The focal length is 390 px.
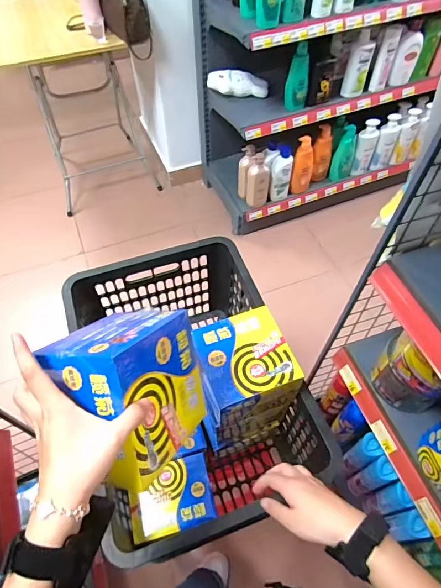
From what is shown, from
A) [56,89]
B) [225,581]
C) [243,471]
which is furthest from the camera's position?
[56,89]

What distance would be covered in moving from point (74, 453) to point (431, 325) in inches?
19.37

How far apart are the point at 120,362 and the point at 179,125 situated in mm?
1613

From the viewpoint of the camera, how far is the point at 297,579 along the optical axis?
1038 mm

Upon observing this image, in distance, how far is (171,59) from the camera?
1527mm

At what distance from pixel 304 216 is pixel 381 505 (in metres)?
1.200

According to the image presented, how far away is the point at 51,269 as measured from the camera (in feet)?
5.510

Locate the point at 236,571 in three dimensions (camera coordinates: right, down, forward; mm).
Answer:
(43, 756, 1062)

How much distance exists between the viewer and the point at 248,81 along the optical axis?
1440 millimetres

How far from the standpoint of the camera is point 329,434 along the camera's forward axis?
0.577m

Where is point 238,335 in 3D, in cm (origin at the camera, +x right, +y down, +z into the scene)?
(2.8, 6.4, 59.9)

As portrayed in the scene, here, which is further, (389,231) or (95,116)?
(95,116)

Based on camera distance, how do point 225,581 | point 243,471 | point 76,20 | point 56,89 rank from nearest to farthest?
point 243,471, point 225,581, point 76,20, point 56,89

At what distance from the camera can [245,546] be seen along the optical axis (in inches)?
42.72

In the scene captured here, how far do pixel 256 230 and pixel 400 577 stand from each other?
1.459m

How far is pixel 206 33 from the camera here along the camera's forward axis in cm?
141.1

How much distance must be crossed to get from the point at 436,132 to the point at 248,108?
1.182 metres

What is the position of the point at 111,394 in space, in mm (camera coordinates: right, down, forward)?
(-92, 85, 331)

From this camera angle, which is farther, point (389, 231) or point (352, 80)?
point (352, 80)

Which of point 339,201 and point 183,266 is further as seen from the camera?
point 339,201

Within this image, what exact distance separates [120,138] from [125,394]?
2025 mm

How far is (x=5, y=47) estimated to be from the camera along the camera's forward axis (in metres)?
1.325

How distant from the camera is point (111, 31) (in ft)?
4.532
